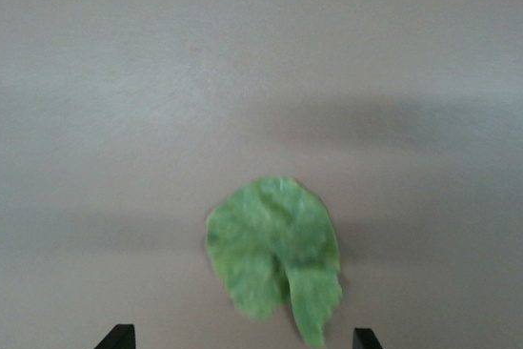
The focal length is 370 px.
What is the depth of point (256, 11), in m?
0.253
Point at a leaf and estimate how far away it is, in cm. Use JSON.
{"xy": [271, 247], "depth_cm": 29.5}
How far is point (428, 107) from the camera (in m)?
0.267
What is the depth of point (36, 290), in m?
0.310
